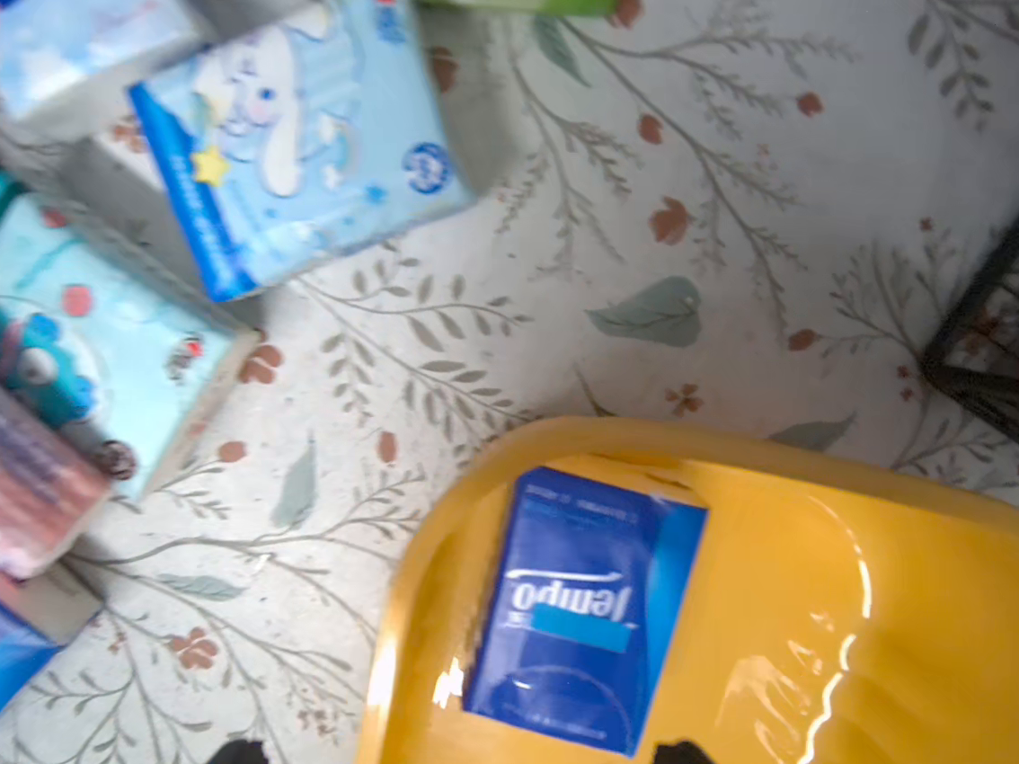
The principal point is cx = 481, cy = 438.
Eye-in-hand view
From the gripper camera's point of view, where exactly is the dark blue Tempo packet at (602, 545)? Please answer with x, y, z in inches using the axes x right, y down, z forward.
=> 1.4, 1.1, 6.3
